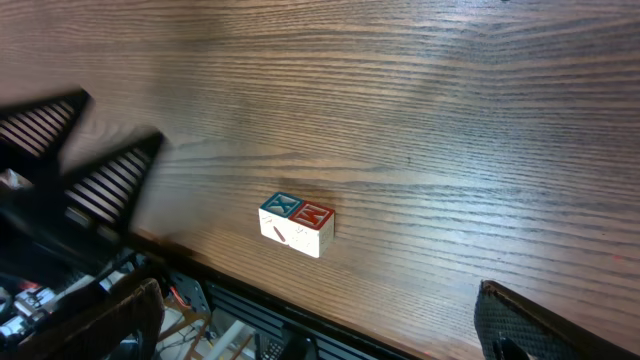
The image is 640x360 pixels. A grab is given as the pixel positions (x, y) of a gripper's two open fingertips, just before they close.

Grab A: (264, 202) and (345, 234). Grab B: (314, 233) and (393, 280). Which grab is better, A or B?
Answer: A

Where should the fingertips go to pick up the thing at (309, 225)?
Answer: [[267, 195], [339, 241]]

